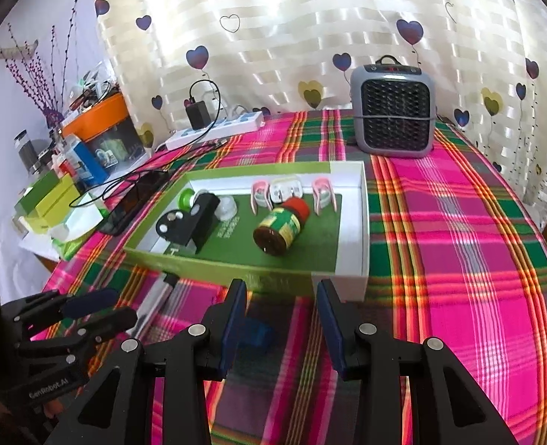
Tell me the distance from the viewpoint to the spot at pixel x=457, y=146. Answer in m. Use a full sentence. Seen from the camera, the spot at pixel x=457, y=146 lies at a depth of 0.289 meters.
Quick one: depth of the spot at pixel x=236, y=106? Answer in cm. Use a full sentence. The spot at pixel x=236, y=106 sits 50.4 centimeters from the camera.
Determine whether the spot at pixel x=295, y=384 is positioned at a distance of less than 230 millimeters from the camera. yes
